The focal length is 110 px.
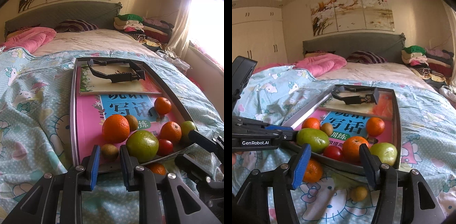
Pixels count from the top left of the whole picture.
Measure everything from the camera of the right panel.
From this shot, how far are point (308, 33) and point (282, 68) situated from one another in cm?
222.3

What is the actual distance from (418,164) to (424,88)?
0.465 metres

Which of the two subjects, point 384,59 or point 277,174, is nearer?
point 277,174

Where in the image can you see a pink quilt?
(320, 65)

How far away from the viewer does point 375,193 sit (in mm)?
111

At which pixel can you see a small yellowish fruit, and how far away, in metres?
(359, 193), 0.107 metres

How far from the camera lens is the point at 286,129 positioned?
0.152 m

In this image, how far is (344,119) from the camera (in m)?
0.254

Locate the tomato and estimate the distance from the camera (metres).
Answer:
[332, 153], 0.143 metres

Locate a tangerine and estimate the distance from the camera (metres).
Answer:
(354, 148), 0.141 metres

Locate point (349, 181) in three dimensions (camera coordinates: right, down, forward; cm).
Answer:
(1.1, 10.2, 13.1)

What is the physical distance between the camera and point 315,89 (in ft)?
1.491

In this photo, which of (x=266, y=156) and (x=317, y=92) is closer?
(x=266, y=156)

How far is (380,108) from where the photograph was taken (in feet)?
0.880

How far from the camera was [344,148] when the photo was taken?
150mm

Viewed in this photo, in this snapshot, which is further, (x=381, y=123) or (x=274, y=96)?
(x=274, y=96)

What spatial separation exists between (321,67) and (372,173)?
85.4cm

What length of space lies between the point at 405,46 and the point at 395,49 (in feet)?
0.818

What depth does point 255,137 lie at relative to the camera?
77 millimetres

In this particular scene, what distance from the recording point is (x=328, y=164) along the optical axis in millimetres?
140

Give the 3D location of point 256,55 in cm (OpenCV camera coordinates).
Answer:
(-191.2, -132.5, 151.8)
